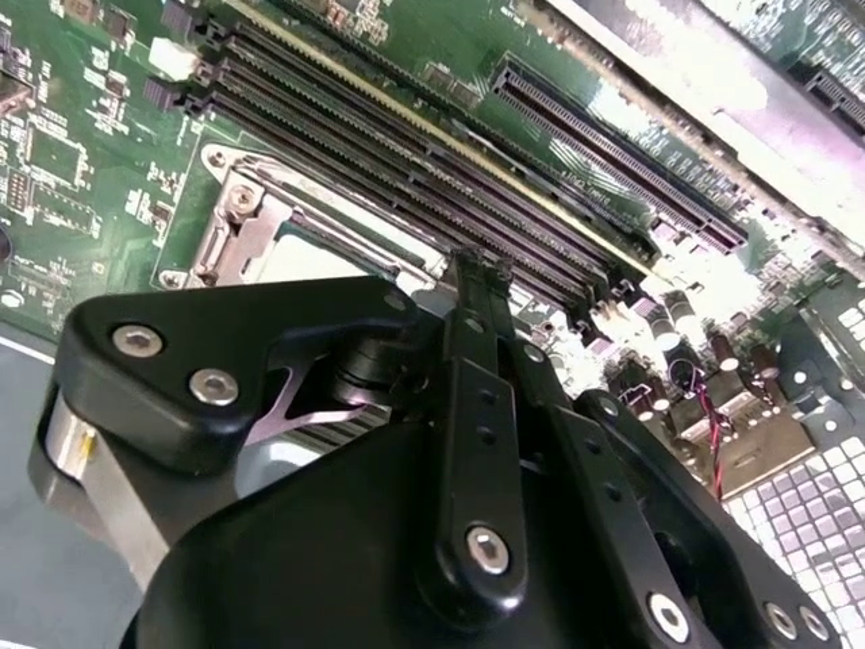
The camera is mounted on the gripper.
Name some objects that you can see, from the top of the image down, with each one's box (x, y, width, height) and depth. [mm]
- green computer motherboard: [0, 0, 865, 339], 175 mm
- black PCIe slot: [224, 23, 384, 250], 141 mm
- black PCIe slot: [493, 61, 254, 193], 136 mm
- black PCIe slot: [220, 69, 369, 218], 151 mm
- black PCIe slot: [195, 91, 383, 213], 161 mm
- cylindrical capacitor: [665, 291, 36, 47], 180 mm
- cylindrical capacitor: [646, 306, 35, 46], 190 mm
- cylindrical capacitor: [710, 333, 29, 39], 192 mm
- cylindrical capacitor: [750, 343, 30, 37], 190 mm
- cylindrical capacitor: [665, 343, 39, 52], 190 mm
- cylindrical capacitor: [549, 353, 20, 31], 204 mm
- cylindrical capacitor: [647, 375, 23, 37], 201 mm
- red and black wire: [695, 383, 29, 119], 185 mm
- cylindrical capacitor: [631, 395, 23, 27], 206 mm

